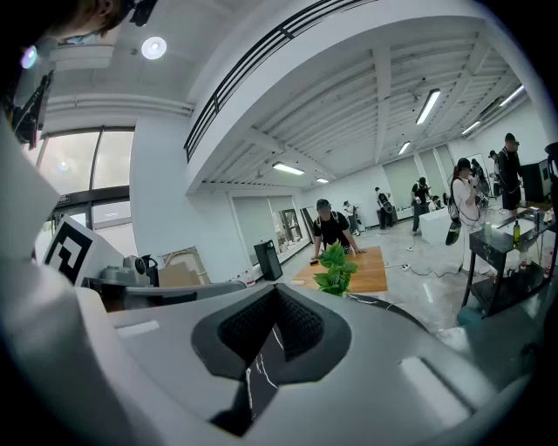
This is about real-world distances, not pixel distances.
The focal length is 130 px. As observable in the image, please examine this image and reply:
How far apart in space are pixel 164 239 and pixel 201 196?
1.31m

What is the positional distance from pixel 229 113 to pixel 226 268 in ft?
9.80

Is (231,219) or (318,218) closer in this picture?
(318,218)

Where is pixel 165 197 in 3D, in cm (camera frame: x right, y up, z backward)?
(-234.5, 48.5, -220.2)

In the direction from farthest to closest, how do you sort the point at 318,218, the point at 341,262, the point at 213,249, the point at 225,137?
the point at 213,249, the point at 318,218, the point at 225,137, the point at 341,262

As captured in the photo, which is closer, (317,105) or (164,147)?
(317,105)

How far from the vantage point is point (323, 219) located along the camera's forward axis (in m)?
1.80

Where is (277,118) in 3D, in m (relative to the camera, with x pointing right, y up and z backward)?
(-0.016, 1.492, -1.625)

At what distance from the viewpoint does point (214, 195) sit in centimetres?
315.4

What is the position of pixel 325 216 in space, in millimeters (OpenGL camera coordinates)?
(640, 59, -1741)

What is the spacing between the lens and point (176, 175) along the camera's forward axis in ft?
8.03

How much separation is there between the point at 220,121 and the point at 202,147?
0.58 metres

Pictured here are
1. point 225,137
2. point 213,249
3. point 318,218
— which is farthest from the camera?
point 213,249

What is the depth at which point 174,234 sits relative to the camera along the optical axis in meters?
2.22

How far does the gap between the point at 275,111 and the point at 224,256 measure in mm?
3025

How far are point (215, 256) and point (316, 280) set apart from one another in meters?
2.82

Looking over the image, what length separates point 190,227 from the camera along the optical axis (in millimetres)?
2509

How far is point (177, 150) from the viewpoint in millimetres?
2505

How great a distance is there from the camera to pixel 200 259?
2.50 meters

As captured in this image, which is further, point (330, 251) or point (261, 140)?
point (261, 140)

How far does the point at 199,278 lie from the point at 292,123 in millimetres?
3264

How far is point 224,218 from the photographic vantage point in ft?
10.62

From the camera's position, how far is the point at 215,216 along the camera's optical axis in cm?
305.5
